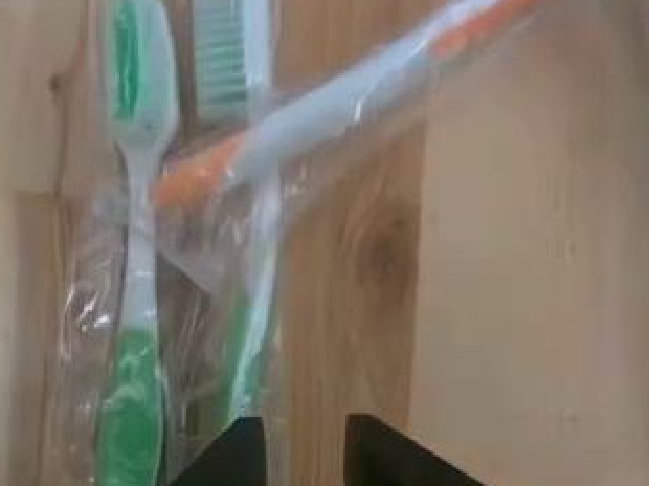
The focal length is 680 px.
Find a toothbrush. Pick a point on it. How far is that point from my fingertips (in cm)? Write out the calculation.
Where the fingertips would meet: at (312, 441), depth ≈ 11.0 cm
Toothbrush: at (488, 9), depth ≈ 15.5 cm
Ahead = object depth − fingertip depth = 15.5 − 11.0 = 4.5 cm
Right of the fingertips ≈ 4.5 cm
Down from the fingertips ≈ -9.1 cm
Straight-line distance = √(ahead² + right² + down²) = √(4.5² + 4.5² + (-9.1)²) = 11.1 cm
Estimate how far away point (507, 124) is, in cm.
15.1
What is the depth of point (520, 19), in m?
0.156
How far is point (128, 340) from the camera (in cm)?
13.0
